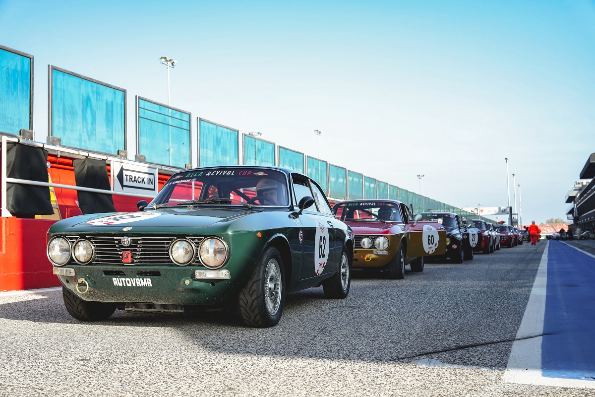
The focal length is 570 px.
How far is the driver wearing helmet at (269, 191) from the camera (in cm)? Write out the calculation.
Opposite edges: (266, 178), (266, 204)
Actual size ≈ 28.6 cm
Size in the image = 204 - 178 = 26 px
Distance from the camera = focal length × actual size / size in the image = 570 × 28.6 / 26 = 627.0 cm
